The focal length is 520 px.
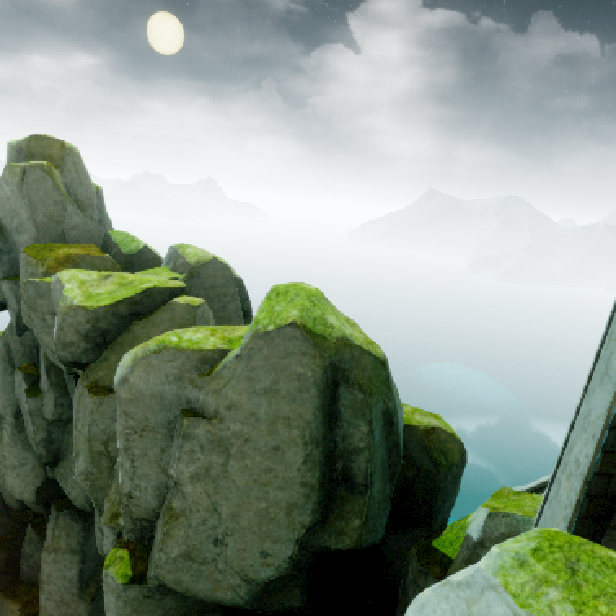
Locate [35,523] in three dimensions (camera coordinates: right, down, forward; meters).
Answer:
(-11.53, 9.20, 21.14)

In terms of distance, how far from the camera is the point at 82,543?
63.3 feet

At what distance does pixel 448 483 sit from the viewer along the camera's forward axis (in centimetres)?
1214

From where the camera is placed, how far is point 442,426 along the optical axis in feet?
41.3

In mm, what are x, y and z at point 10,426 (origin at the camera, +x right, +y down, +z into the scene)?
(-11237, 4560, 19295)

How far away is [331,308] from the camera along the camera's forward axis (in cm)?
972

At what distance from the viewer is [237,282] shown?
1763 cm

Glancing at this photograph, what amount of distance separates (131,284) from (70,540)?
11963mm

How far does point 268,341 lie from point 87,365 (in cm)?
671

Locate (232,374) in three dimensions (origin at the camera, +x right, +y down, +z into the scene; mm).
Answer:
(-1269, 1149, 8606)

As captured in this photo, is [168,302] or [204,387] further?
[168,302]

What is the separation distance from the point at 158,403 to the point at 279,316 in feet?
9.04

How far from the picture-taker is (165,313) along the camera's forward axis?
13.2 m

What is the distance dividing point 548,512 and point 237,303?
11.4 metres

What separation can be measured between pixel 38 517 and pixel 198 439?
17.5 metres

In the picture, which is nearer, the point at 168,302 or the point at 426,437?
the point at 426,437

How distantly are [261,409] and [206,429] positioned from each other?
1.02 meters

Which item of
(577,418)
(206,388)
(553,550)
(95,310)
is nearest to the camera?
(553,550)

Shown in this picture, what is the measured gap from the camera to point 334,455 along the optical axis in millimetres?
8849

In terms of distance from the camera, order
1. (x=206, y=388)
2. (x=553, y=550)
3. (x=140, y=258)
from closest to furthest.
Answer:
(x=553, y=550)
(x=206, y=388)
(x=140, y=258)

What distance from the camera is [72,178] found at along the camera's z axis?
62.9 ft

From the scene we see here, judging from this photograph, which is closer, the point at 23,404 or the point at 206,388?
the point at 206,388

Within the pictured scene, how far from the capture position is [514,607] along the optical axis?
3.17 meters
